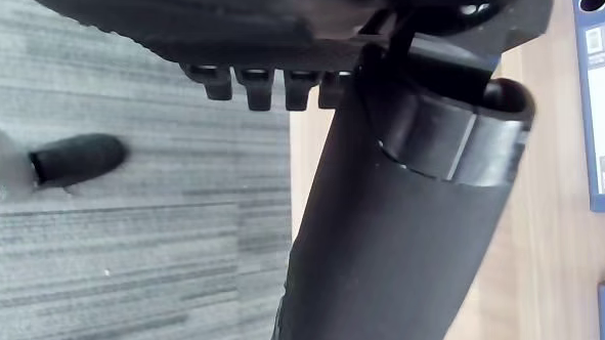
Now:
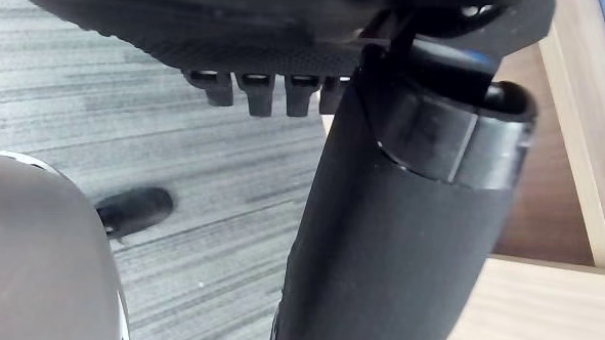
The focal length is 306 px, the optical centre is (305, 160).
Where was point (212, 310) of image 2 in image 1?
[112, 304]
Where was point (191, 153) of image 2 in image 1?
[135, 126]
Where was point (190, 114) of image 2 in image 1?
[144, 85]
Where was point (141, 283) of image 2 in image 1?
[37, 256]
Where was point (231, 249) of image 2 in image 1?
[153, 240]
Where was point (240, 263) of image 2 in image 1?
[159, 258]
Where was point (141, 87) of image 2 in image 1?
[96, 44]
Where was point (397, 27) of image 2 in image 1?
on the gripper
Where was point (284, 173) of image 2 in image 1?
[234, 172]
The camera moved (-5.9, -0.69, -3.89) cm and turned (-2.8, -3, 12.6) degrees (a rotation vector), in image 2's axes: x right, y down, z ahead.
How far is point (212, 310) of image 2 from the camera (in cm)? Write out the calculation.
Match in image 1: (112, 304)
Lens distortion: small
With the camera's turn undone = (112, 304) rotated by (2.8, 3, -12.6) degrees = (170, 317)
Parallax in x = 170 − 212 = -42 px
Pixels from centre = 170 − 305 = -135 px
Depth = (focal length × move right − pixels from centre × move ahead) ÷ parallax = (306 × (-5.9) − (-135) × (-3.89)) ÷ (-42) = (-1805.4 − 525.15) ÷ (-42) = -2330.55 ÷ (-42) = 55.5 cm
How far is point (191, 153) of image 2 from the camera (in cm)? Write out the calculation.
Match in image 1: (135, 126)
Lens distortion: small
With the camera's turn undone = (135, 126) rotated by (2.8, 3, -12.6) degrees = (150, 147)
Parallax in x = 150 − 191 = -41 px
Pixels from centre = 150 − 305 = -155 px
Depth = (focal length × move right − pixels from centre × move ahead) ÷ parallax = (306 × (-5.9) − (-155) × (-3.89)) ÷ (-41) = (-1805.4 − 602.95) ÷ (-41) = -2408.35 ÷ (-41) = 58.7 cm
